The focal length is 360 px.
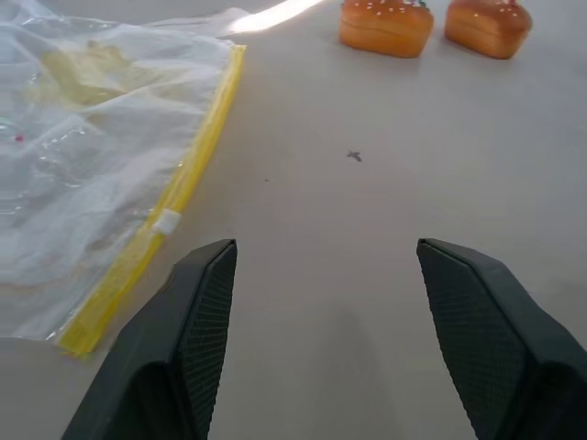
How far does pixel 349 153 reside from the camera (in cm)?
21.8

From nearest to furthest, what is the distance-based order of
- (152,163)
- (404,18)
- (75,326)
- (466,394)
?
(466,394), (75,326), (152,163), (404,18)

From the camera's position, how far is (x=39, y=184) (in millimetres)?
159

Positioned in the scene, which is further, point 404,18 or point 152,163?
point 404,18

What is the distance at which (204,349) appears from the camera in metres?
0.069

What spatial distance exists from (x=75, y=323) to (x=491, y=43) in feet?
1.265

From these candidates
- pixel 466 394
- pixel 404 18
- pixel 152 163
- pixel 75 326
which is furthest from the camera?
pixel 404 18

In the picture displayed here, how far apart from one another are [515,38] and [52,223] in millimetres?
381

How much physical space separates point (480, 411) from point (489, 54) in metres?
0.367

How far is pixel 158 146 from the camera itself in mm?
177

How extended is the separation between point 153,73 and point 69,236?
0.390 feet

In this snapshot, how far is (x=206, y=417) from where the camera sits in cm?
7.0

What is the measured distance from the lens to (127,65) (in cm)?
21.7

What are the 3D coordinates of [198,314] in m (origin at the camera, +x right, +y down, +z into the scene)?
(-0.017, 0.017, 0.067)

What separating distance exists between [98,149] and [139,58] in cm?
8.4

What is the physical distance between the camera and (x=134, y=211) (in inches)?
5.91

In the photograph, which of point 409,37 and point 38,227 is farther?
point 409,37

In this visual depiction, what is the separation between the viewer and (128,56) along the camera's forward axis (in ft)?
0.731

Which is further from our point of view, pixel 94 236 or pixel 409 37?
pixel 409 37

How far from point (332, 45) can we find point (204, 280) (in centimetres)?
31.9

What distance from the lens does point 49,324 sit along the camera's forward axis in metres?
0.124

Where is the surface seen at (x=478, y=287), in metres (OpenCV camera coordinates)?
(0.037, 0.013, 0.070)

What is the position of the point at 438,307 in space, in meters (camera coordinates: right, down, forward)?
(0.037, 0.021, 0.089)
